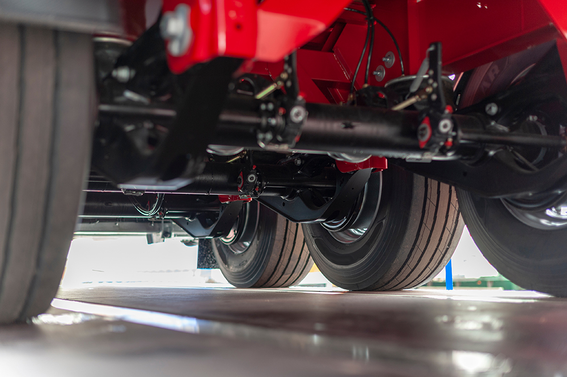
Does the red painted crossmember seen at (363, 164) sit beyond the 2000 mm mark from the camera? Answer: Yep.
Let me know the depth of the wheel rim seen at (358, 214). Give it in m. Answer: 3.946 m.
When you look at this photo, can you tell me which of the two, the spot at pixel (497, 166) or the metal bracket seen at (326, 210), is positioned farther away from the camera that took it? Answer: The metal bracket seen at (326, 210).
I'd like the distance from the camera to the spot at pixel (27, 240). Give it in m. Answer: 2.406 m.
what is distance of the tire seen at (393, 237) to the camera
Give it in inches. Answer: 147.8 in.
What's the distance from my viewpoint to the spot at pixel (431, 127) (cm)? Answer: 283.3 cm.
